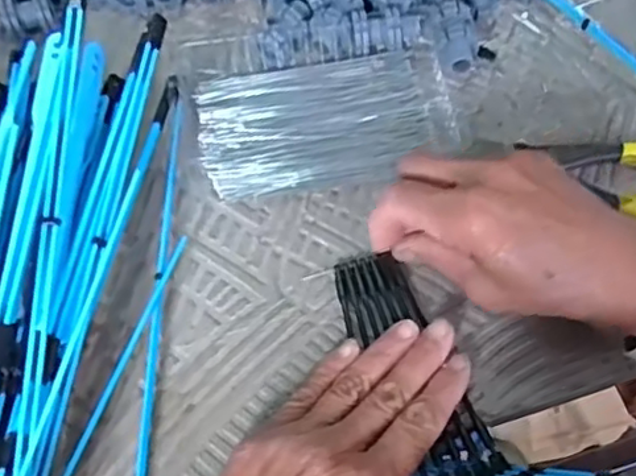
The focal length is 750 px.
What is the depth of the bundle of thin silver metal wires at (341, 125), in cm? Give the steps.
Edges: (198, 145), (456, 115)
Actual size ≈ 14.3 cm
Apparent size = sqrt((456 - 198)^2 + (145 - 115)^2) = 260 px
Distance from the camera = focal length * actual size / apparent size = 750 * 14.3 / 260 = 41.2 cm
